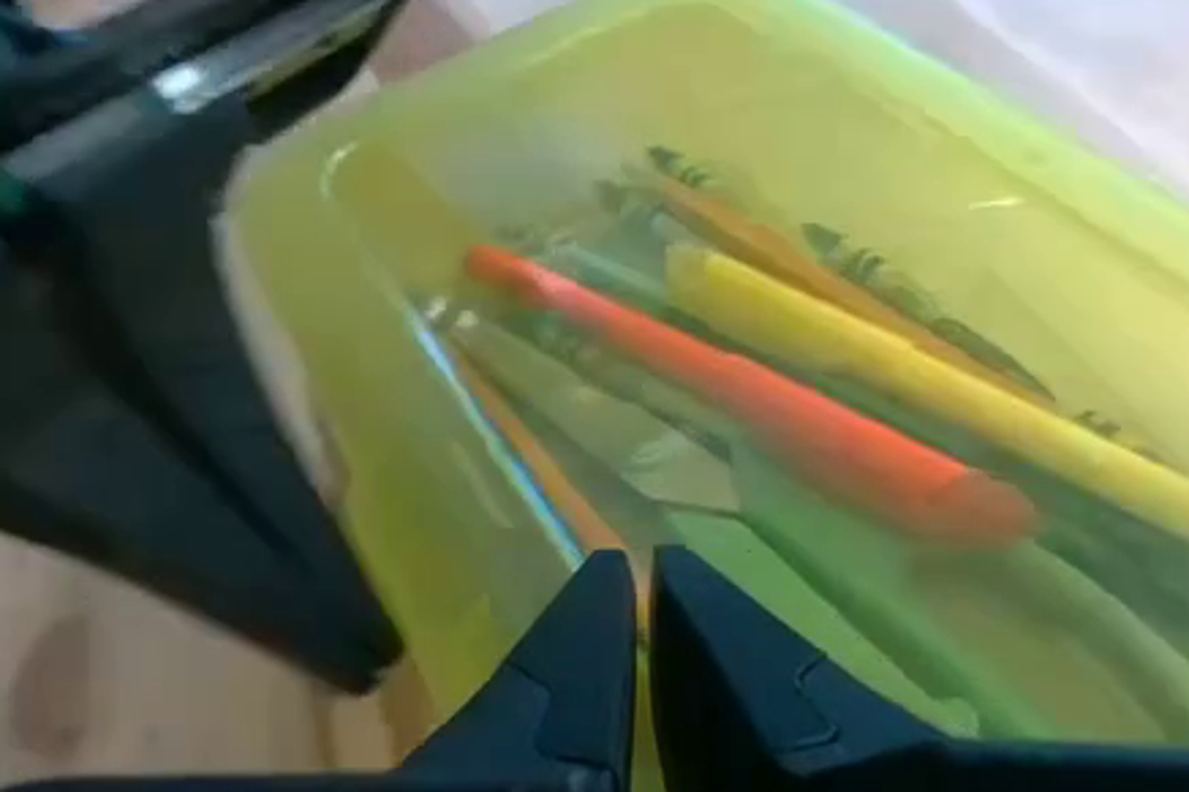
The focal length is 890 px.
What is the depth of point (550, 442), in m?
0.192
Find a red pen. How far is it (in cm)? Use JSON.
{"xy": [869, 466], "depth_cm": 17.6}
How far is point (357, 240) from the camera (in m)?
0.223
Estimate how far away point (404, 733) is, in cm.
16.8
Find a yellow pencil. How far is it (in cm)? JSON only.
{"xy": [755, 308], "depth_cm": 20.0}
